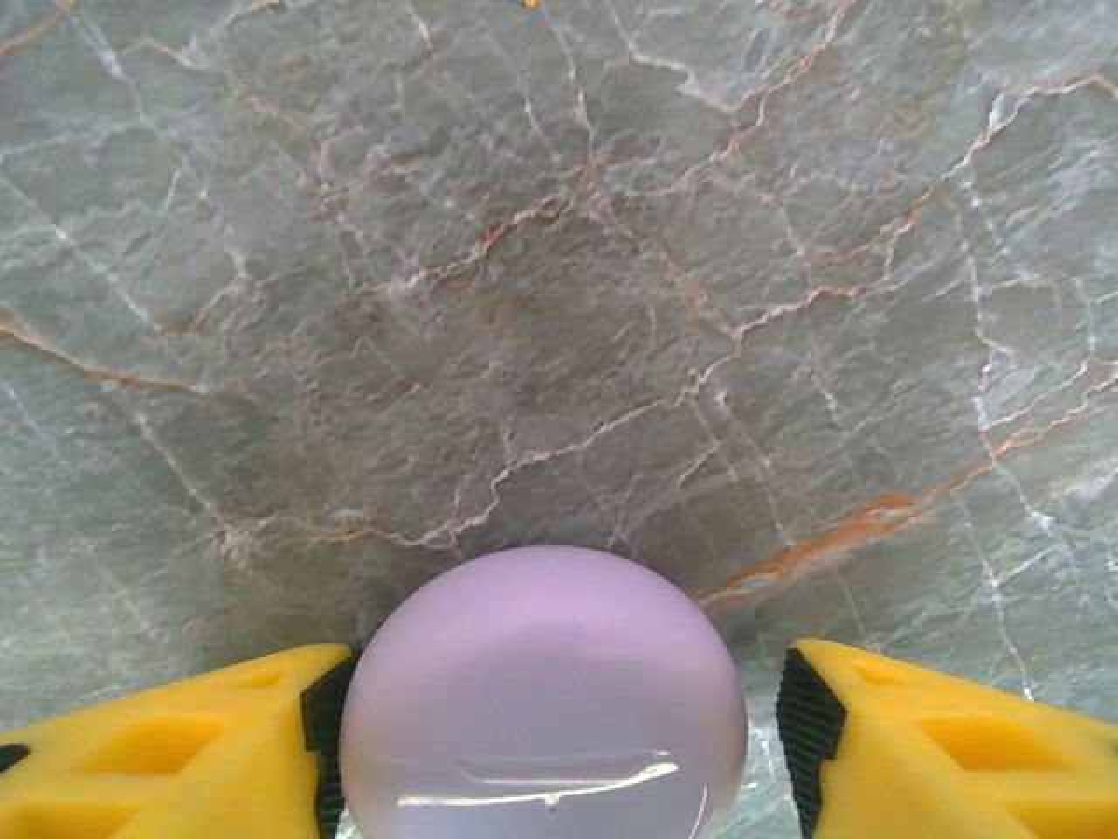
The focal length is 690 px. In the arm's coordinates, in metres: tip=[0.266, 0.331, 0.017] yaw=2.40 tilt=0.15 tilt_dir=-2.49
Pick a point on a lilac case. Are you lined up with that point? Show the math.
Lilac case: at (544, 691)
Where the gripper would land: (568, 670)
Error right in the image ~ -0.003 m
Error up in the image ~ 0.012 m, after correcting for the viewing angle (in raw pixels, the point is below the landing spot)
Image right, in the arm's axes = (cos(yaw), sin(yaw)) = (cos(2.40), sin(2.40)) = (-0.737, 0.675)
Image up, in the arm's axes = (-sin(yaw), cos(yaw)) = (-0.675, -0.737)
Move = error right * image right + error up * image up = -0.003 * (-0.737, 0.675) + 0.012 * (-0.675, -0.737) = (-0.006, -0.011) m
New position = tip + move = (0.266, 0.331) + (-0.006, -0.011) = (0.260, 0.320) m
Distance to move = sqrt((-0.006)**2 + (-0.011)**2) = 0.013 m
Lined up (within 0.02 m)? 0.013 < 0.02, so yes
